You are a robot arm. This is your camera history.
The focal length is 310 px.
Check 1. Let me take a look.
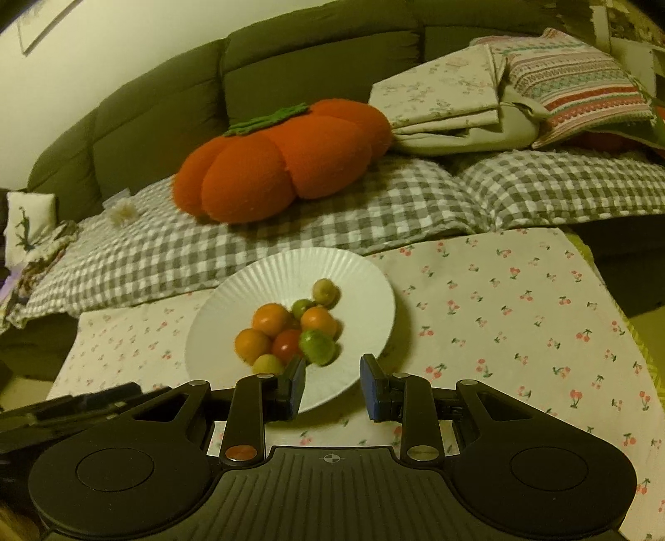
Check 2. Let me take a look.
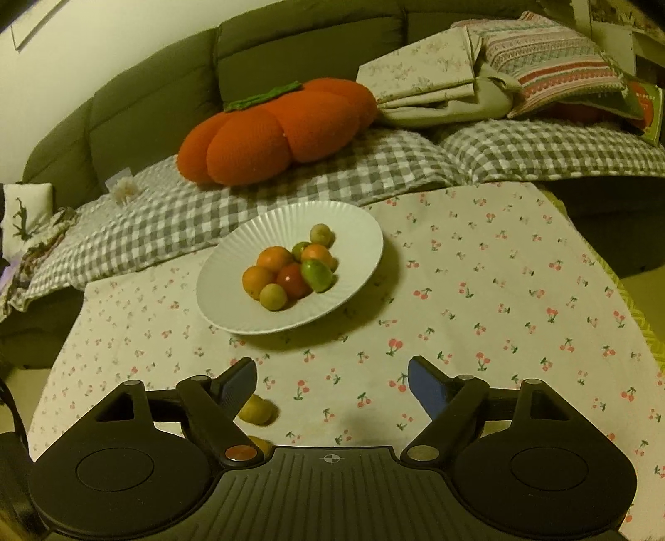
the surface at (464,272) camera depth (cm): 30
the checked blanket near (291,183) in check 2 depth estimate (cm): 44
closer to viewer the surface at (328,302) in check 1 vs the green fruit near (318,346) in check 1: green fruit near (318,346) in check 1
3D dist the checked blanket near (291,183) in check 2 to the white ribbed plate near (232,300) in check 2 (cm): 21
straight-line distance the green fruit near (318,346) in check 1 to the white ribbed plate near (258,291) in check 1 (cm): 13
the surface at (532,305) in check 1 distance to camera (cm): 27
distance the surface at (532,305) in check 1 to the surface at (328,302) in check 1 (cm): 21
